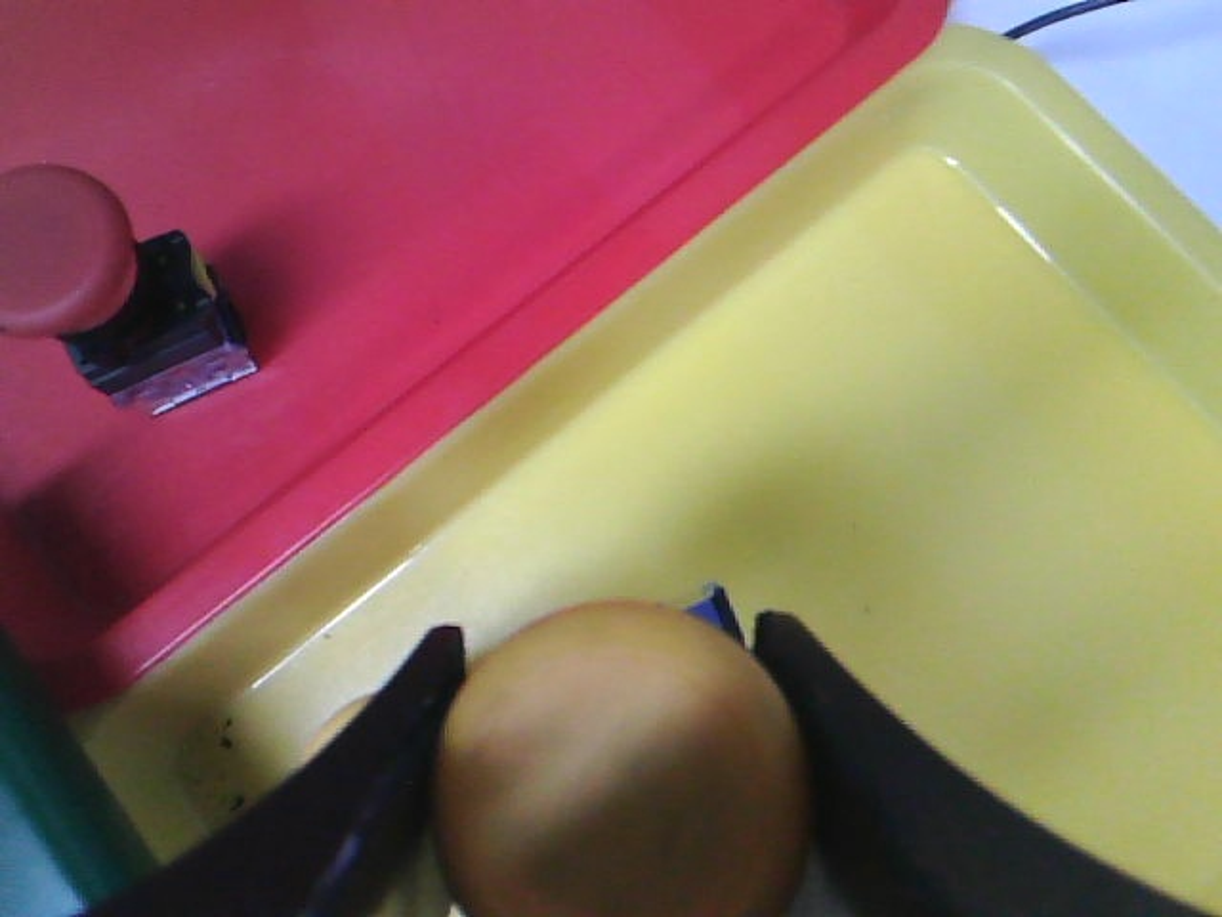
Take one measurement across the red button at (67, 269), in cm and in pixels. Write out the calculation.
Physical size ~ 3.4 cm
Edges: (67, 169), (67, 333)
Size in pixels = 333 - 169 = 164 px
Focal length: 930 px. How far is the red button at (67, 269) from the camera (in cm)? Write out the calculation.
Depth = focal length * physical size / size in pixels = 930 * 3.4 / 164 = 19.3 cm
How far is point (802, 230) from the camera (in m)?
0.272
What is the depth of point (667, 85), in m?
0.287
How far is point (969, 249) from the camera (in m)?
0.272
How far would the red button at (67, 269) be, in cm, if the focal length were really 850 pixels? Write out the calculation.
Depth = focal length * physical size / size in pixels = 850 * 3.4 / 164 = 17.6 cm
